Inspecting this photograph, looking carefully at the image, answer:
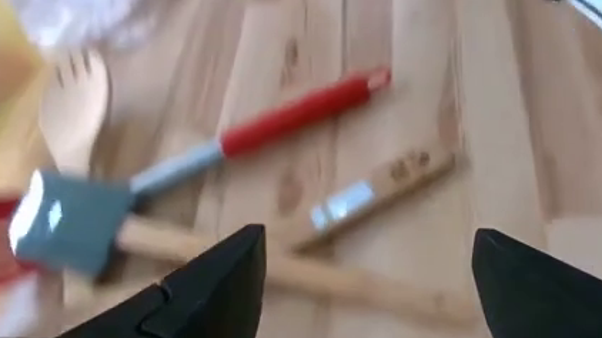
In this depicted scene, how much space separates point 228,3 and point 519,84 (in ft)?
0.893

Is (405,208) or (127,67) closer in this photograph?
(405,208)

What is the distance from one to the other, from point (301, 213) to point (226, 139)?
7.7 cm

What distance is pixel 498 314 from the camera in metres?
0.091

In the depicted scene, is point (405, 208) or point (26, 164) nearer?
point (405, 208)

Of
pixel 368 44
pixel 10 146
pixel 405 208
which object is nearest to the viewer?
pixel 405 208

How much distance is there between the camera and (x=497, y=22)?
34.7 cm

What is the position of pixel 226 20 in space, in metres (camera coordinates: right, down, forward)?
(-0.068, -0.136, 0.429)

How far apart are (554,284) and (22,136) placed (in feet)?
1.459

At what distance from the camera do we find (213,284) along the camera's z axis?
78mm

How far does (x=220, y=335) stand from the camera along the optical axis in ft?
0.252

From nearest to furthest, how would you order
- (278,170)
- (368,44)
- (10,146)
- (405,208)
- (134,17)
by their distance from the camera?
(405,208) → (278,170) → (368,44) → (10,146) → (134,17)

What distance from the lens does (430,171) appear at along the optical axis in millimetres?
288

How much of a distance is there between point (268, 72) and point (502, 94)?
0.593 ft

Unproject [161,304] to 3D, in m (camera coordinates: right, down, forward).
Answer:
(-0.021, 0.020, 0.071)

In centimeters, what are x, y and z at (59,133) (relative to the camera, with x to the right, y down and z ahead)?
(-18.8, -2.8, 37.1)

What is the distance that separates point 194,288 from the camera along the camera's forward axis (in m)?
0.076

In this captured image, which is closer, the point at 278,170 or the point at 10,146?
the point at 278,170

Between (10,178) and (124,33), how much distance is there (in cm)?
16.9

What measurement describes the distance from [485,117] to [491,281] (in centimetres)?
23.5

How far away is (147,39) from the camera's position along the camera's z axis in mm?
443

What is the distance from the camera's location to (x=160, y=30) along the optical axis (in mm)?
445

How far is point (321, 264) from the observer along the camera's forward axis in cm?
27.0
